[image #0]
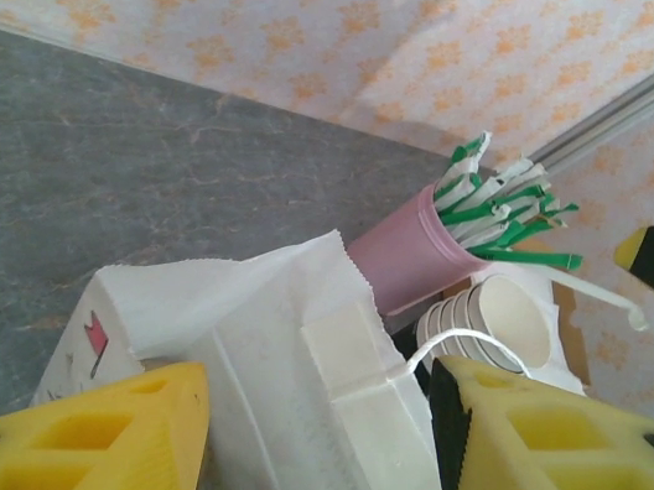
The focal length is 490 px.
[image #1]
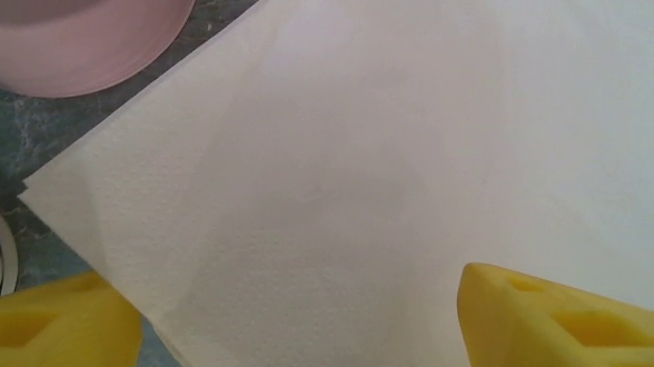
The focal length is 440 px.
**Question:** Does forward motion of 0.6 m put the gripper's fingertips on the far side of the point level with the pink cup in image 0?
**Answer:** yes

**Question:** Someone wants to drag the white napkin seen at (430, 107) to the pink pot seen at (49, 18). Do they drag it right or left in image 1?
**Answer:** left

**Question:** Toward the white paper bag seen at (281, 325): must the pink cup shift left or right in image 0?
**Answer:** left

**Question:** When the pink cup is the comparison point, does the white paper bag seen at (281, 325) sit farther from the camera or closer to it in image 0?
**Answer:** closer

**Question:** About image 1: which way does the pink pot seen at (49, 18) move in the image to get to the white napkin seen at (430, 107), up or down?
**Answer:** down

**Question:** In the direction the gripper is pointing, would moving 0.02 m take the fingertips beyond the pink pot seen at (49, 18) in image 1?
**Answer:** no

